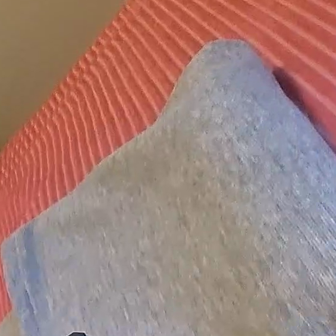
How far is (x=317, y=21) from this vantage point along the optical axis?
26.9cm

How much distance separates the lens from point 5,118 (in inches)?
80.25

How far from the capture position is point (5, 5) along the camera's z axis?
174.3 centimetres

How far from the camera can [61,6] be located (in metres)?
1.808

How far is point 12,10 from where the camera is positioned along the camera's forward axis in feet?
5.788

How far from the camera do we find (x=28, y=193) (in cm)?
49.1

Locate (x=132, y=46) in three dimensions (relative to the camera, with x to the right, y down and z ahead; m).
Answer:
(-0.040, -0.130, 0.465)

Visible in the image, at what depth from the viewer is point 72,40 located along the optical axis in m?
1.904

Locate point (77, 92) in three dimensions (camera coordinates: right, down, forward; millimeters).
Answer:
(-111, -93, 529)

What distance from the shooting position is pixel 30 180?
515 millimetres

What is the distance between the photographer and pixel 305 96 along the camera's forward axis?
24.3 cm
